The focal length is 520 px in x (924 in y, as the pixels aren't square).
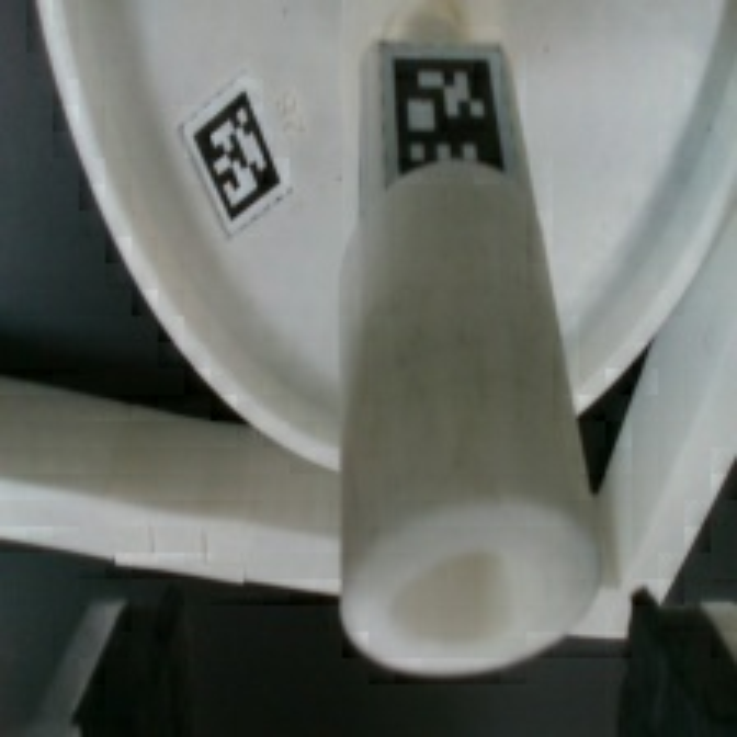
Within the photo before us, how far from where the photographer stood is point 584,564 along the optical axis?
0.078 metres

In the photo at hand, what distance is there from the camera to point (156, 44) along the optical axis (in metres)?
0.152

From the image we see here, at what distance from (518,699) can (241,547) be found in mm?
174

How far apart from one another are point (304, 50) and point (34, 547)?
0.193m

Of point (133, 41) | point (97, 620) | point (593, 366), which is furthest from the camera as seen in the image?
point (593, 366)

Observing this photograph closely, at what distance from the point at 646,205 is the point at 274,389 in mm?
133

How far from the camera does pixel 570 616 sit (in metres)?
0.085

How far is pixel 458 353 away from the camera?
0.256 ft

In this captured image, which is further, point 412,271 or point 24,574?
point 24,574

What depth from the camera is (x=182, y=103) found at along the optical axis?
0.520ft

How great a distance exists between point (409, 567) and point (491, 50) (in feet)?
0.217

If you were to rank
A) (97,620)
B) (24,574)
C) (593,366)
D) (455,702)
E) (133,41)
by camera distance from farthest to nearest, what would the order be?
(455,702)
(24,574)
(593,366)
(133,41)
(97,620)

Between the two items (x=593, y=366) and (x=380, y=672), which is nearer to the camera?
(x=593, y=366)

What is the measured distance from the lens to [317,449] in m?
0.200

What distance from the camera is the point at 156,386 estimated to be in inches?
8.08

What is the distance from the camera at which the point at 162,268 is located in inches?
6.64

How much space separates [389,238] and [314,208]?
89 mm

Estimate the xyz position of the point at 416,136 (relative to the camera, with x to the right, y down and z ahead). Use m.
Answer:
(0.008, -0.024, 0.099)

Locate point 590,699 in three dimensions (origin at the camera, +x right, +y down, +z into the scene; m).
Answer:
(0.120, 0.105, 0.289)

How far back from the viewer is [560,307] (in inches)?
7.47

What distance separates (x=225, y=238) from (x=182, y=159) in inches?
0.78

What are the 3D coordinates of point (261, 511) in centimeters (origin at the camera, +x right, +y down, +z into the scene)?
(-4.2, 3.2, 19.5)

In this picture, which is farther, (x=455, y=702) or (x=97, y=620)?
(x=455, y=702)
